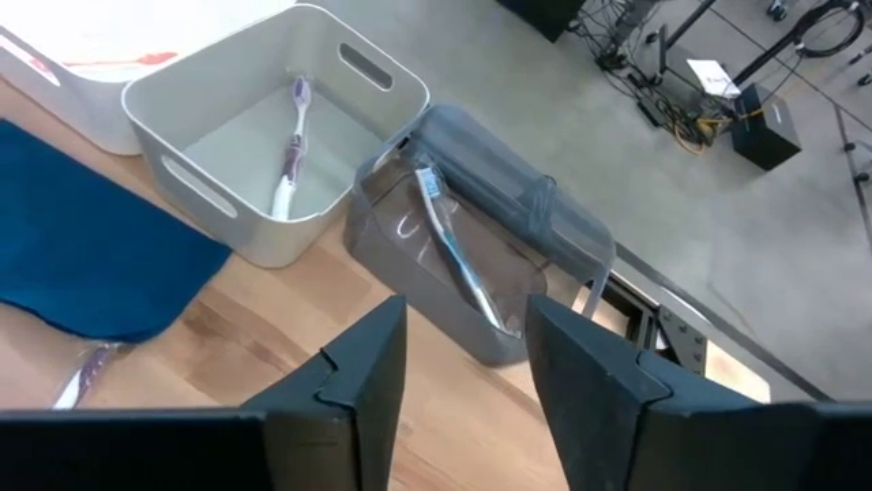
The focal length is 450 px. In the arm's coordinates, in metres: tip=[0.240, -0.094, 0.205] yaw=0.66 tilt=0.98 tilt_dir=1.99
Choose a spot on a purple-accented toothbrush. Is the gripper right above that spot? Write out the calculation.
Purple-accented toothbrush: at (294, 150)
Going straight down, the gripper lands at: (335, 448)
Gap right in the image ≈ -0.064 m
Gap up in the image ≈ 0.227 m
Image right, in the arm's axes = (cos(yaw), sin(yaw)) = (cos(0.66), sin(0.66)) = (0.790, 0.613)
Image up, in the arm's axes = (-sin(yaw), cos(yaw)) = (-0.613, 0.790)
Move = gap right × image right + gap up × image up = -0.064 × (0.790, 0.613) + 0.227 × (-0.613, 0.790) = (-0.190, 0.140) m
Goal = tip + move = (0.240, -0.094) + (-0.190, 0.140) = (0.050, 0.046) m
Length of the move = √((-0.190)² + 0.140²) = 0.236 m
Lined up (within 0.02 m)? 0.236 ≥ 0.02, so no
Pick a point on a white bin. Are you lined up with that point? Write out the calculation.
White bin: at (210, 109)
Going straight down, the gripper lands at: (335, 448)
Gap right in the image ≈ -0.132 m
Gap up in the image ≈ 0.231 m
Image right, in the arm's axes = (cos(yaw), sin(yaw)) = (cos(0.66), sin(0.66)) = (0.790, 0.613)
Image up, in the arm's axes = (-sin(yaw), cos(yaw)) = (-0.613, 0.790)
Move = gap right × image right + gap up × image up = -0.132 × (0.790, 0.613) + 0.231 × (-0.613, 0.790) = (-0.246, 0.102) m
Goal = tip + move = (0.240, -0.094) + (-0.246, 0.102) = (-0.006, 0.008) m
Length of the move = √((-0.246)² + 0.102²) = 0.266 m
Lined up (within 0.02 m)? 0.266 ≥ 0.02, so no
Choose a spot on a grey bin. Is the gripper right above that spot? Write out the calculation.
Grey bin: at (537, 244)
Going straight down, the gripper lands at: (335, 448)
Gap right in the image ≈ 0.170 m
Gap up in the image ≈ 0.187 m
Image right, in the arm's axes = (cos(yaw), sin(yaw)) = (cos(0.66), sin(0.66)) = (0.790, 0.613)
Image up, in the arm's axes = (-sin(yaw), cos(yaw)) = (-0.613, 0.790)
Move = gap right × image right + gap up × image up = 0.170 × (0.790, 0.613) + 0.187 × (-0.613, 0.790) = (0.020, 0.252) m
Goal = tip + move = (0.240, -0.094) + (0.020, 0.252) = (0.260, 0.158) m
Length of the move = √(0.020² + 0.252²) = 0.253 m
Lined up (within 0.02 m)? 0.253 ≥ 0.02, so no
